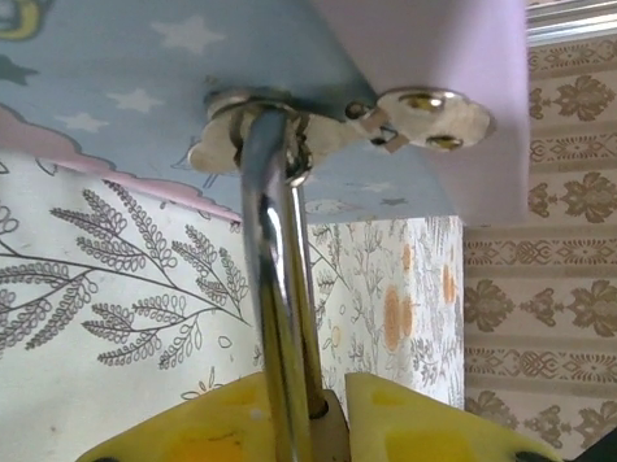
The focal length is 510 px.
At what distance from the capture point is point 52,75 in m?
0.06

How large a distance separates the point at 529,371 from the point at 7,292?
0.65 metres

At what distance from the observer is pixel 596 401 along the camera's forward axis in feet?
1.95

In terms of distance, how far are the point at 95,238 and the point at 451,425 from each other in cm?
7.2

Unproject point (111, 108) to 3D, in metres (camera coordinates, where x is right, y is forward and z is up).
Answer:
(-0.026, 0.065, 0.016)

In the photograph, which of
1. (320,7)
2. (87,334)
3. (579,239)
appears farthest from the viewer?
(579,239)

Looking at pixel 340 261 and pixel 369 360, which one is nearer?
pixel 340 261

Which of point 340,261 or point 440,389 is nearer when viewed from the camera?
point 340,261

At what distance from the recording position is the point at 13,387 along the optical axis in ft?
0.27

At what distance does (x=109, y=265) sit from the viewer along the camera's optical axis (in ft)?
0.33

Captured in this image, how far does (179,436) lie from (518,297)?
652mm

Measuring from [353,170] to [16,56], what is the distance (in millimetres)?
52

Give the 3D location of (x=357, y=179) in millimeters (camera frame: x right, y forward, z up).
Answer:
(9, 93, 9)

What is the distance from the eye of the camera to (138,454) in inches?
2.59

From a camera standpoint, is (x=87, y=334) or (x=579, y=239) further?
(x=579, y=239)

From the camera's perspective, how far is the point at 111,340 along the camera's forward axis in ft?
0.33

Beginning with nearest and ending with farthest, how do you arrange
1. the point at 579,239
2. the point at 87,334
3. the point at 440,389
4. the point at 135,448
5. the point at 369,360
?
the point at 135,448, the point at 87,334, the point at 369,360, the point at 440,389, the point at 579,239

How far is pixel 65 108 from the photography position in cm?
6.5

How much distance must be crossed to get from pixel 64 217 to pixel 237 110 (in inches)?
1.95

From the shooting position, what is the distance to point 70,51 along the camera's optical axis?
5.1 centimetres

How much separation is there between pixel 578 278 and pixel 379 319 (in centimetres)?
46.1

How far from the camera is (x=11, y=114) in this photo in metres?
0.07

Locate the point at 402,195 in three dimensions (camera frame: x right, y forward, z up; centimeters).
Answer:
(1.9, 10.4, 0.7)
